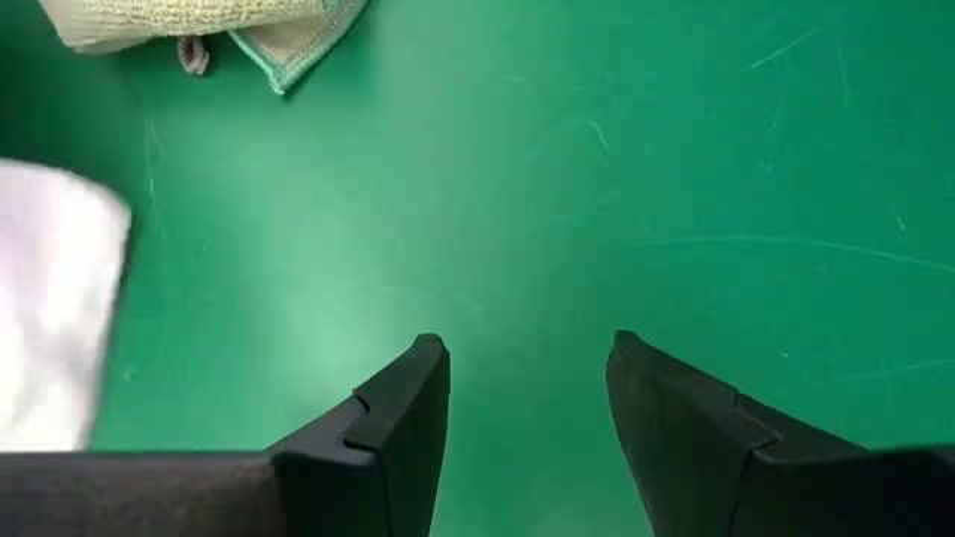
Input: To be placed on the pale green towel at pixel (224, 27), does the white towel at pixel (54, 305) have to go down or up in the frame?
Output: Up
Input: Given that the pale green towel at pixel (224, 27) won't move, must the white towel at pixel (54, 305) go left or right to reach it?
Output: Right
